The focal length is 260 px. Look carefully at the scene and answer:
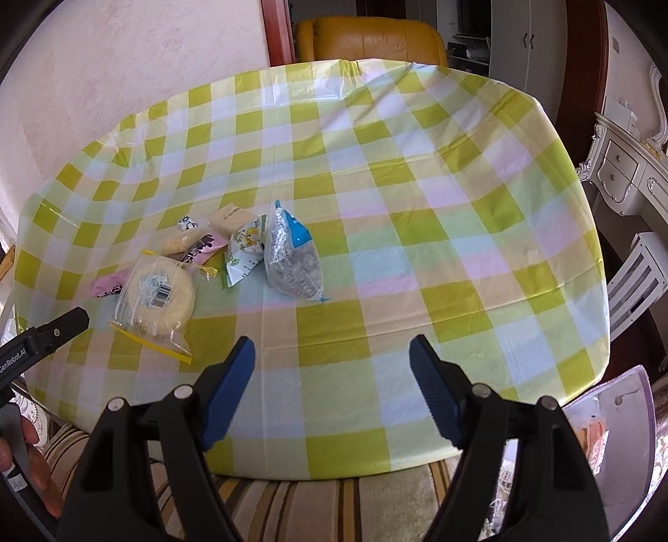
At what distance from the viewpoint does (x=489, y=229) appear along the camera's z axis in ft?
0.857

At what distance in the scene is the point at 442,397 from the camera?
0.246 feet

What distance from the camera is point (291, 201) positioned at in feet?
1.070

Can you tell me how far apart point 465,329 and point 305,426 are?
14.9cm

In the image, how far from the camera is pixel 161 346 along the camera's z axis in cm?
18.0

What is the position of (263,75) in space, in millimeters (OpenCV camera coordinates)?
(-147, -419, 405)

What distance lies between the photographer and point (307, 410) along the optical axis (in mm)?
167

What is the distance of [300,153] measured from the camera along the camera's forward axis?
1.312 feet

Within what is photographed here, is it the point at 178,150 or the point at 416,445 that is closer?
the point at 416,445

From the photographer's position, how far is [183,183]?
1.296 ft

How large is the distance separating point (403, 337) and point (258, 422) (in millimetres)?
131

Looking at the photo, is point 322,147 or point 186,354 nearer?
point 186,354

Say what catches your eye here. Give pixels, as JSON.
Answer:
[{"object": "purple-rimmed white box", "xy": [617, 421]}, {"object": "striped cushion", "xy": [292, 508]}, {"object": "yellow armchair", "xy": [371, 37]}]

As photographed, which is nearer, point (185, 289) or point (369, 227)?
point (185, 289)

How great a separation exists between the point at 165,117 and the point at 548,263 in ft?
2.403

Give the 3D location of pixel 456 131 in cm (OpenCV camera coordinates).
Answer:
(19.0, -22.0, 31.7)

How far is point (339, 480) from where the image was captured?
0.136 metres

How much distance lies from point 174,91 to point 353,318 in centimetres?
81.4
